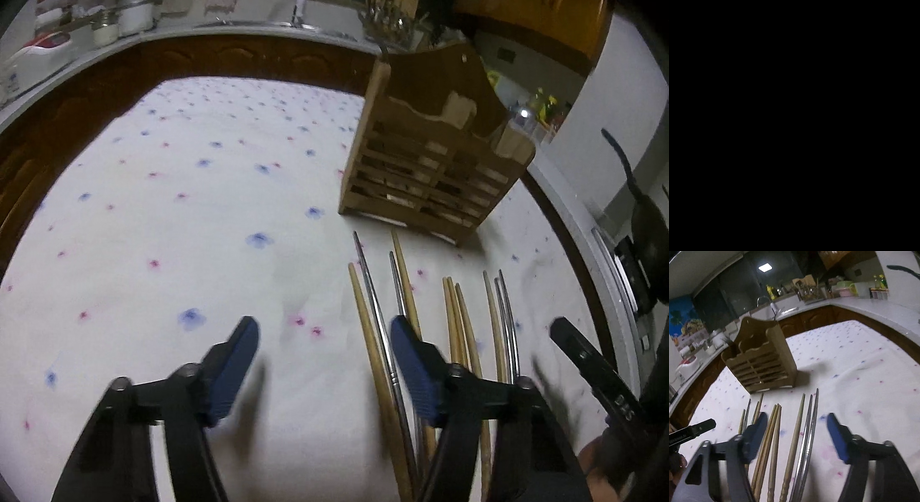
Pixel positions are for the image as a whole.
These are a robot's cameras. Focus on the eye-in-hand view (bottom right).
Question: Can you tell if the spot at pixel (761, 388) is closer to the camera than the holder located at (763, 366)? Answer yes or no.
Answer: No

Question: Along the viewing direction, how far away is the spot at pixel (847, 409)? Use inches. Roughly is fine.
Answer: Somewhere near 7 in.

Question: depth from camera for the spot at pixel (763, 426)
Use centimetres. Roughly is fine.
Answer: Maybe 10 cm.

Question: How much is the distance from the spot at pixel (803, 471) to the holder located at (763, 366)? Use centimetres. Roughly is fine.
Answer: The distance is about 21 cm.

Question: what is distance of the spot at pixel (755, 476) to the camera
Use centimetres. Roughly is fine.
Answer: I'd estimate 13 cm.

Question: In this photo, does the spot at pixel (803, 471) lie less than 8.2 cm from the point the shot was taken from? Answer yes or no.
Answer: No

